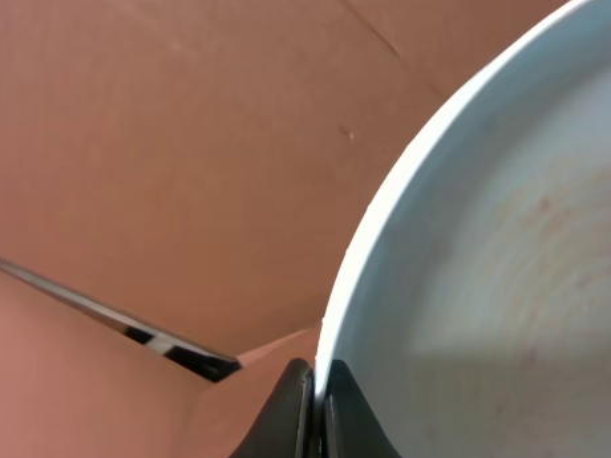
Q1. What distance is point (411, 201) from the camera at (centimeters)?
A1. In camera coordinates, point (411, 201) has a depth of 9.7 cm.

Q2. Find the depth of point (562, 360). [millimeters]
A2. The range from the camera to point (562, 360) is 122 mm.

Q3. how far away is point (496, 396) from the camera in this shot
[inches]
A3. Point (496, 396) is at a depth of 4.6 in.

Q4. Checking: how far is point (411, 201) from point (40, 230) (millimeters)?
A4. Straight-line distance, point (411, 201) to point (40, 230): 759 mm.

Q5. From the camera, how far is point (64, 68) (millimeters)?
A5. The z-distance from the camera to point (64, 68) is 483 mm.

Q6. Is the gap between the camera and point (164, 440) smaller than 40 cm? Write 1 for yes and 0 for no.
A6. 0

